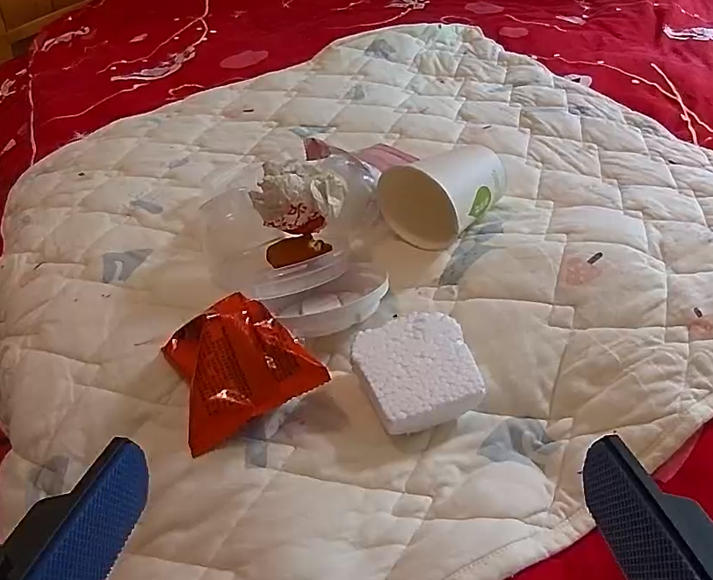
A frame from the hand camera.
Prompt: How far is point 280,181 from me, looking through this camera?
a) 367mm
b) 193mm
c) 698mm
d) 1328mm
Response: a

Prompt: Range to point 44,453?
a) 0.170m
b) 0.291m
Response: b

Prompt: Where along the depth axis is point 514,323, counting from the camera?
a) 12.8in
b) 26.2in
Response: a

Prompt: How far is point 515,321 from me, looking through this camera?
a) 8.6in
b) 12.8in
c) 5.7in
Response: b

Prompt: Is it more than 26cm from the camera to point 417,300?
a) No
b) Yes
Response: b

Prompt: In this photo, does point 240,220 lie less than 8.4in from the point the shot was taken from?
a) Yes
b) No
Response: b

